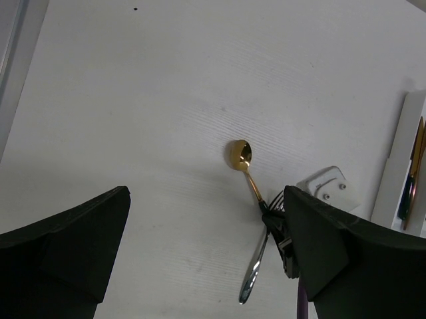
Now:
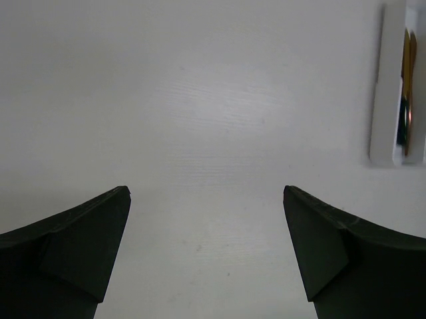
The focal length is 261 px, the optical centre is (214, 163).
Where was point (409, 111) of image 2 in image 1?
[413, 188]
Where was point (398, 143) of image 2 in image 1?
[398, 216]
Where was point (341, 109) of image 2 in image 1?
[352, 173]
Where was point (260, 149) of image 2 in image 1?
[274, 192]
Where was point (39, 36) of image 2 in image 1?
[116, 59]
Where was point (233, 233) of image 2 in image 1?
[233, 263]
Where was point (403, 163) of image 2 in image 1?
hidden
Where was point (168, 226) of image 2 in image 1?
[177, 242]
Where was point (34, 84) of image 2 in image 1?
[101, 96]
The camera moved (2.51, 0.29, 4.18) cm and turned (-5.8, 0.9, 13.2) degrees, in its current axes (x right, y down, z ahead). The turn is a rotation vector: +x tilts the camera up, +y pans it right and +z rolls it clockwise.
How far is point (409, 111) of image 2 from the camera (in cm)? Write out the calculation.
Match in image 1: (413, 188)
Lens distortion: small
Without the rotation = (413, 188) rotated by (5.8, -0.9, -13.2) degrees = (405, 116)
Parallax in y = 116 - 111 = 5 px, too small to triangulate
Depth ≈ 44.1 cm
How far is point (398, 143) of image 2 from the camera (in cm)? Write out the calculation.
Match in image 1: (398, 216)
Lens distortion: small
Without the rotation = (398, 216) rotated by (5.8, -0.9, -13.2) degrees = (395, 147)
Parallax in y = 147 - 143 = 4 px, too small to triangulate
Depth ≈ 44.5 cm
